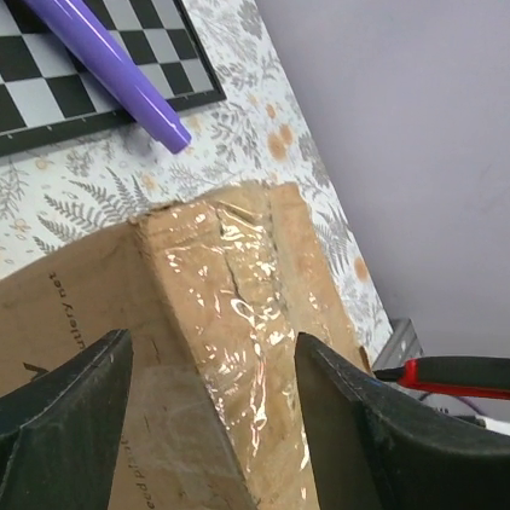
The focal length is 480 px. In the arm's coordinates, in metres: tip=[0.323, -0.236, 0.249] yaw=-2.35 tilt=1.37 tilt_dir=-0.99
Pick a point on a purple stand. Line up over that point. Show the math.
Purple stand: pixel (62, 9)
Spot straight below the gripper: (189, 348)
Error right in the picture ≈ -0.010 m
Error up in the picture ≈ 0.294 m
Picture right, in the arm's axes = (cos(yaw), sin(yaw)) = (cos(-2.35), sin(-2.35)) = (-0.703, -0.711)
Picture up, in the arm's axes = (-sin(yaw), cos(yaw)) = (0.711, -0.703)
Move = error right × picture right + error up × picture up = -0.010 × (-0.703, -0.711) + 0.294 × (0.711, -0.703) = (0.216, -0.200) m
Target = tip + move = (0.323, -0.236) + (0.216, -0.200) = (0.539, -0.436) m
Distance to move = √(0.216² + (-0.200)²) = 0.294 m
Lined up before the move (within 0.02 m)? 0.294 ≥ 0.02, so no
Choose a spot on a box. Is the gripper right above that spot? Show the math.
Box: pixel (215, 279)
Spot straight below the gripper: (189, 348)
Error right in the picture ≈ 0.008 m
Error up in the picture ≈ 0.026 m
Picture right, in the arm's axes = (cos(yaw), sin(yaw)) = (cos(-2.35), sin(-2.35)) = (-0.703, -0.711)
Picture up, in the arm's axes = (-sin(yaw), cos(yaw)) = (0.711, -0.703)
Move = error right × picture right + error up × picture up = 0.008 × (-0.703, -0.711) + 0.026 × (0.711, -0.703) = (0.013, -0.024) m
Target = tip + move = (0.323, -0.236) + (0.013, -0.024) = (0.336, -0.260) m
Distance to move = √(0.013² + (-0.024)²) = 0.027 m
Lined up (within 0.02 m)? 0.027 ≥ 0.02, so no
